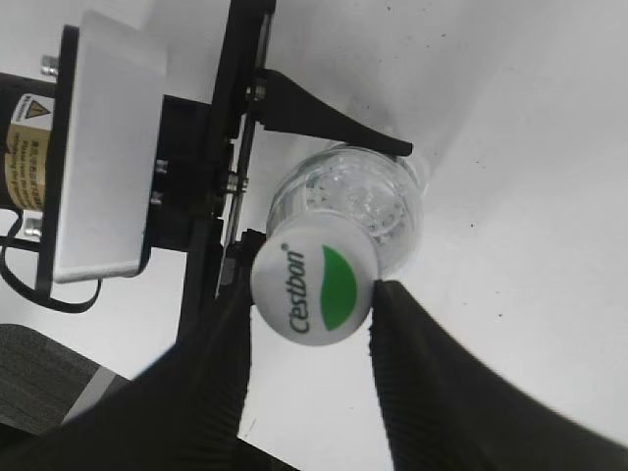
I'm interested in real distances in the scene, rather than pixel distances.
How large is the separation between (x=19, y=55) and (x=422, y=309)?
32.5cm

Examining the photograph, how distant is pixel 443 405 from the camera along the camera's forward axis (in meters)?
0.069

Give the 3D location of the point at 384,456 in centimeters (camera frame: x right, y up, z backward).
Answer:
(4.5, -15.8, -32.1)

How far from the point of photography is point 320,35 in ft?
0.890

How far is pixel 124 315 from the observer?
0.340 meters

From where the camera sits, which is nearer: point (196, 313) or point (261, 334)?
point (196, 313)

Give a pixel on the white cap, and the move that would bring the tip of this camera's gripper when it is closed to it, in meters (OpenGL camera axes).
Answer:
(314, 283), offset (0.001, 0.010, 0.008)

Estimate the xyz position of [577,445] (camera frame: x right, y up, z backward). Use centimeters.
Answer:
(3.2, -2.8, -5.9)

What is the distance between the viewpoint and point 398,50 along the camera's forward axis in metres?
0.264

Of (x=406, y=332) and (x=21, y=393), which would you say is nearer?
(x=406, y=332)

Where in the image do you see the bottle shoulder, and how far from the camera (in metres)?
(368, 201), 0.173 metres

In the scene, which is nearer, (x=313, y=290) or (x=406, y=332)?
(x=406, y=332)

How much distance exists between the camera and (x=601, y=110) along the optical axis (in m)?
0.250

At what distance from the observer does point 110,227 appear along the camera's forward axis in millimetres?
131

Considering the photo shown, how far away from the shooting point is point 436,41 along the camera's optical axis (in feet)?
0.851

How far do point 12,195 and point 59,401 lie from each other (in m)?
1.331

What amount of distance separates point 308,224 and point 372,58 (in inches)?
7.07

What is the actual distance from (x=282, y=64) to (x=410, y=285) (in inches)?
5.96

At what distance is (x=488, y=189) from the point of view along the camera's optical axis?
0.887 feet
